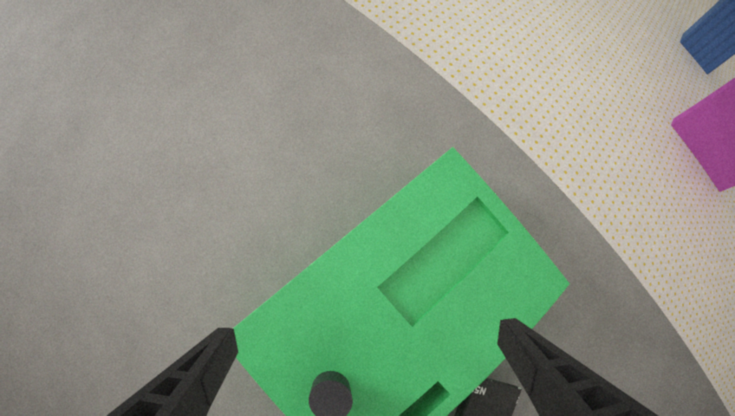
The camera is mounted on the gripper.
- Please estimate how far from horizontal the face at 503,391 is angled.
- 0°
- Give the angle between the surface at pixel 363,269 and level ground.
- 0°
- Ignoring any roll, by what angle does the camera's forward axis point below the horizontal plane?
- 75°
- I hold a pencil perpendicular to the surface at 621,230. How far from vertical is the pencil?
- 0°
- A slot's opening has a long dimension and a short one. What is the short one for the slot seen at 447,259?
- 0.03 metres
